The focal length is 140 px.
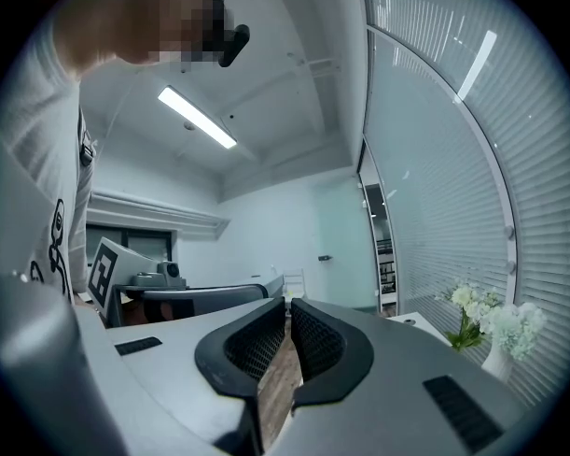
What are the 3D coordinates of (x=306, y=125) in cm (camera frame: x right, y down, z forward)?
(40.9, -199.0, 237.5)

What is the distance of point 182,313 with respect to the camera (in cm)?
8.9

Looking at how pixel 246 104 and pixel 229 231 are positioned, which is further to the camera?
pixel 229 231

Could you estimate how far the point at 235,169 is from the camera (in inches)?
123.28

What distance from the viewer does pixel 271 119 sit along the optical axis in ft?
6.949

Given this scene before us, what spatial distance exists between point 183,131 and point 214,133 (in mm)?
948

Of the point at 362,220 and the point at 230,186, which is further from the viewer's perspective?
the point at 230,186

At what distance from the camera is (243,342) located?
6.2cm

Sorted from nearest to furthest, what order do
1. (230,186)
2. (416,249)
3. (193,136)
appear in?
(416,249)
(193,136)
(230,186)

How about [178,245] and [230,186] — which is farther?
[230,186]

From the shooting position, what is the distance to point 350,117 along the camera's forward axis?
1.459 meters

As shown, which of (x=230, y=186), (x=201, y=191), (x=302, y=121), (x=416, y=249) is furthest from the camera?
(x=230, y=186)

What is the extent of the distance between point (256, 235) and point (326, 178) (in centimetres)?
167.1

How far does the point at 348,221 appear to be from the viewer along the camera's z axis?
211.1 cm

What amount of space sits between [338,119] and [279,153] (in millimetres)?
1370

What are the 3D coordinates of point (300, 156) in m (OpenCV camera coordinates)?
(0.307, -1.402, 2.581)

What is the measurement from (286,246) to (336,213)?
3.312ft

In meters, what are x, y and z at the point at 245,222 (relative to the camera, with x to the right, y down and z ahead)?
(-0.800, -0.105, 2.821)

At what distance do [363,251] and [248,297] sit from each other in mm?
2268

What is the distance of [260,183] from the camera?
9.239ft

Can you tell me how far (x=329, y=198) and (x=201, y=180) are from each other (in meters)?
2.682

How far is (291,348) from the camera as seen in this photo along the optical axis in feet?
4.695

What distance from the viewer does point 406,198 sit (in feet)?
2.557
